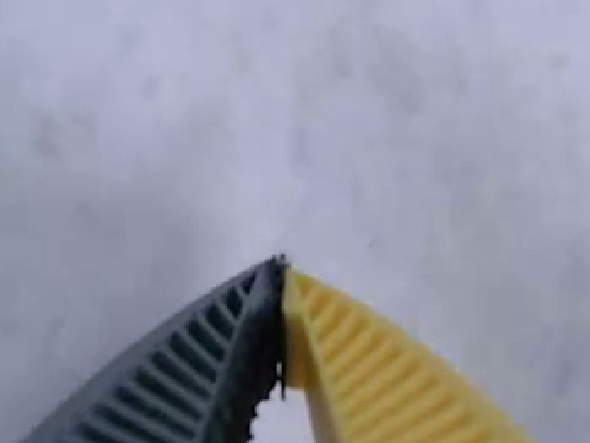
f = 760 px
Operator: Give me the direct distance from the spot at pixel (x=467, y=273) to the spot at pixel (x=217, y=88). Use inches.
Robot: around 2.5 in
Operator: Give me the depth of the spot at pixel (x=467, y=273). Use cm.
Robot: around 15.5 cm
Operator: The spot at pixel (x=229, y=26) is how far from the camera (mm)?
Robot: around 156 mm
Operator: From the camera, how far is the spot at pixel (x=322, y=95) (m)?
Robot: around 0.156 m
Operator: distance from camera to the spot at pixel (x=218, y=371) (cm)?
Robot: around 10.2 cm
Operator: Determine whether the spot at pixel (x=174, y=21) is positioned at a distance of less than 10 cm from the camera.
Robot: no
